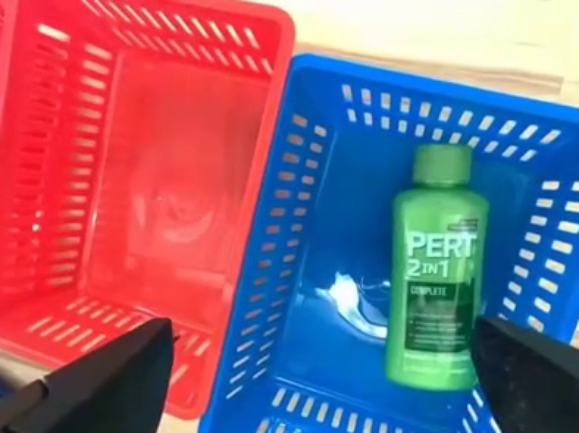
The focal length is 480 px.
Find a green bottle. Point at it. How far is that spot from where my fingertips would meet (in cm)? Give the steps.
Where the fingertips would meet: at (335, 346), depth ~ 10.9 cm
Green bottle: at (438, 267), depth ~ 18.6 cm
Forward = object depth - fingertip depth = 18.6 - 10.9 = 7.7 cm
Right of the fingertips ~ 4.8 cm
Down from the fingertips ~ -1.7 cm
Distance = sqrt(forward**2 + right**2 + down**2) = sqrt(7.7**2 + 4.8**2 + (-1.7)**2) = 9.2 cm
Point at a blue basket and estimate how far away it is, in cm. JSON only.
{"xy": [306, 220], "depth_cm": 21.8}
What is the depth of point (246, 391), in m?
0.213
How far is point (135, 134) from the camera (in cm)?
23.4
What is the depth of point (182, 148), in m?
0.229
